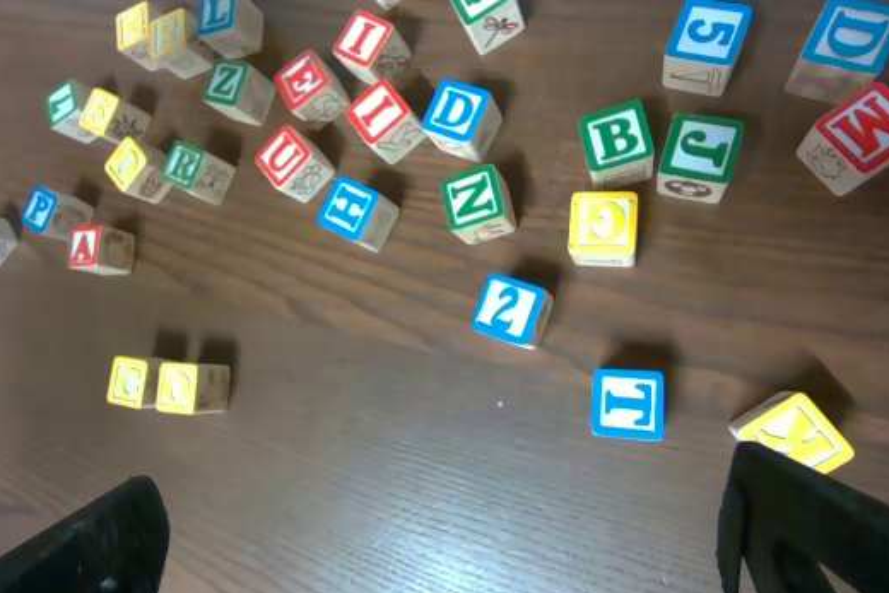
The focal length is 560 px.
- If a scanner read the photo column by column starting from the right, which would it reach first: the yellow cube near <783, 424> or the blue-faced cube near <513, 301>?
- The yellow cube.
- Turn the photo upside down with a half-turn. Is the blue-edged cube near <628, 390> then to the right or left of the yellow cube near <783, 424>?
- Right.
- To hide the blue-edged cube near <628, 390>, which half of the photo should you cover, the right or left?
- Right.
